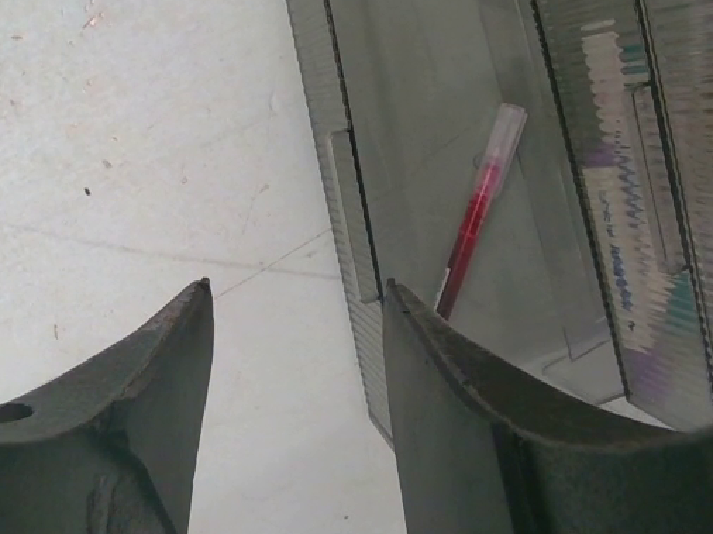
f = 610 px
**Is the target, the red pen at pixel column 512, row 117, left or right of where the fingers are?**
Right.

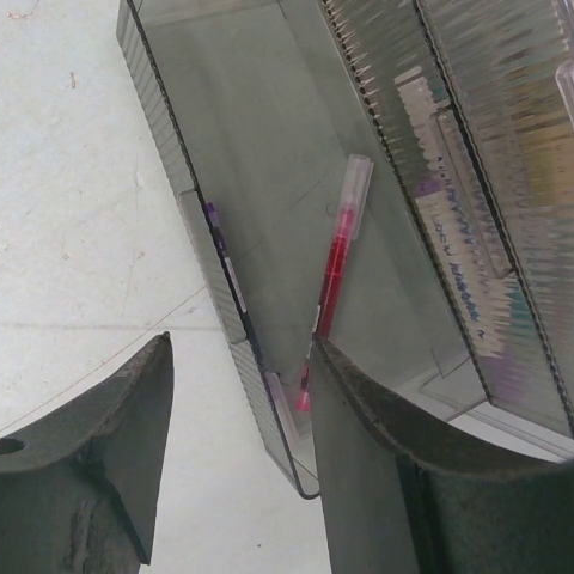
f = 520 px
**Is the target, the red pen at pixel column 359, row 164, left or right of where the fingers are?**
Right.

